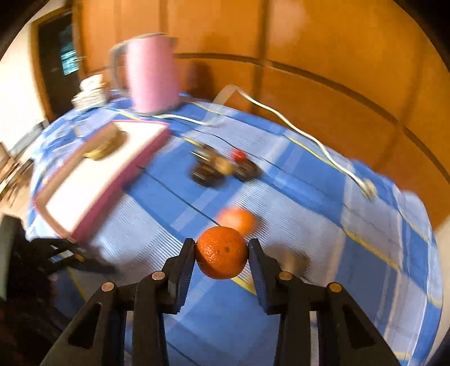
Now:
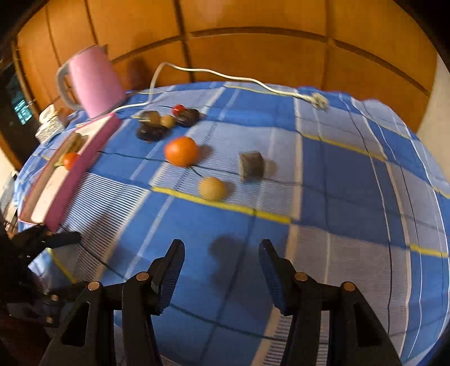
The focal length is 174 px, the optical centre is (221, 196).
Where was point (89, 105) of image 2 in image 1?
[138, 97]
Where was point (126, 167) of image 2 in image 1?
[169, 206]
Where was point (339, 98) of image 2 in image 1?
[385, 185]
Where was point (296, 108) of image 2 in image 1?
[346, 192]
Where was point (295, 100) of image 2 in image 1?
[348, 180]
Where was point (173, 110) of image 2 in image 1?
[233, 153]
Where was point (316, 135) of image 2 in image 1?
[355, 233]
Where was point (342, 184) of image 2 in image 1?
[356, 292]
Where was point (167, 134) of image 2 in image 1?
[222, 183]
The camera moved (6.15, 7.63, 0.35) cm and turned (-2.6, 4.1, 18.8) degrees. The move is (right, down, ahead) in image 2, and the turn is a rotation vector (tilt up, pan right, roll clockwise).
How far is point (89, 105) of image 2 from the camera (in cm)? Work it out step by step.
In image 1: (138, 97)
Lens distortion: too large to triangulate
Depth ~ 35.0 cm
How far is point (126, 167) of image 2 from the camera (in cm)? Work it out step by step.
In image 1: (169, 206)
Lens distortion: too large to triangulate
Depth ~ 23.4 cm
